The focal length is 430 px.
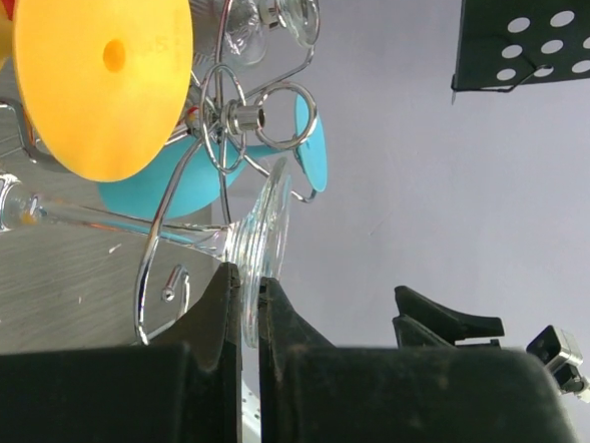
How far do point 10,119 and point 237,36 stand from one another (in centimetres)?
30.9

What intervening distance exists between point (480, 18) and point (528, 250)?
0.401 metres

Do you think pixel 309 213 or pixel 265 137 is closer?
pixel 265 137

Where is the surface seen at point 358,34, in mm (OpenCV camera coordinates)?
(108, -325, 764)

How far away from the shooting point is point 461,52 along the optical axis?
1.795 feet

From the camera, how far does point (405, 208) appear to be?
0.785m

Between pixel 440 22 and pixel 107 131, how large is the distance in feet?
2.375

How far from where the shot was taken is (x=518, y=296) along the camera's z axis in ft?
2.463

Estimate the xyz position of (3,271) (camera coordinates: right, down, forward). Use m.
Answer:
(-0.312, 0.053, 0.438)

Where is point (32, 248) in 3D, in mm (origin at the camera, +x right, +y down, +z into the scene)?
(-300, 30, 471)

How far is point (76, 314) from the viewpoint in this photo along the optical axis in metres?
0.536

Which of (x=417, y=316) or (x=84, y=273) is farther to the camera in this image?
(x=84, y=273)

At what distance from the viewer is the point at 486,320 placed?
1.583 feet

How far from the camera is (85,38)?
0.114 meters

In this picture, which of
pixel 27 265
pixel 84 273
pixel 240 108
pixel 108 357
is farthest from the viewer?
pixel 84 273

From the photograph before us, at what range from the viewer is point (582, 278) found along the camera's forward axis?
28.26 inches

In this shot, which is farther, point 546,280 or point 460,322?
point 546,280

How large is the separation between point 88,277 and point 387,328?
1.774ft

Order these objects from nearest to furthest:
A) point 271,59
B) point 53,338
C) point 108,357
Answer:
point 108,357 < point 53,338 < point 271,59

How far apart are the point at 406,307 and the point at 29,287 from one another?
0.421 meters

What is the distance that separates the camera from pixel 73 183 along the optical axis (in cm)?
52.4

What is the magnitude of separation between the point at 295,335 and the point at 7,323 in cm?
48.0

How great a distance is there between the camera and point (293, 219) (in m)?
0.851
